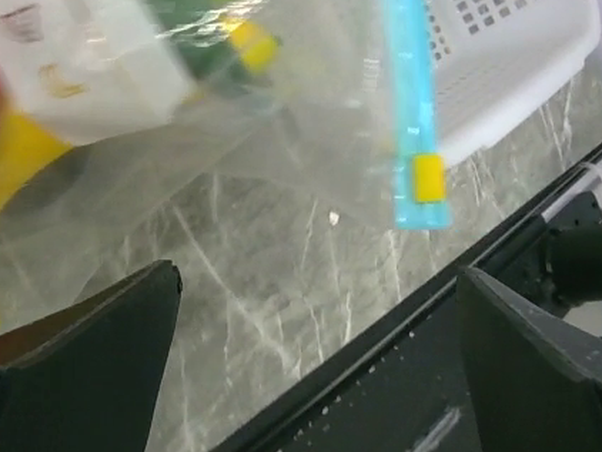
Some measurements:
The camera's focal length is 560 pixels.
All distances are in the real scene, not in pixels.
> Distance of the spot at 50,384 relative to the spot at 361,448?
The spot at 361,448 and the spot at 50,384 are 11.1 inches apart.
> Distance of the spot at 511,401 relative to the spot at 134,300?
The spot at 134,300 and the spot at 511,401 are 3.1 inches apart.
> Distance of the spot at 502,174 relative to the spot at 176,360?
The spot at 176,360 and the spot at 502,174 are 12.4 inches apart.
> Seen from the camera, which is farther off, the spot at 50,384 or the spot at 176,360?
Depth comparison of the spot at 50,384 and the spot at 176,360: the farther is the spot at 176,360.
> Say the depth of the spot at 502,174.
The spot at 502,174 lies at roughly 18.3 inches from the camera.
> Could you estimate how far the spot at 284,315 is from the camera?
The spot at 284,315 appears at a camera distance of 12.9 inches.
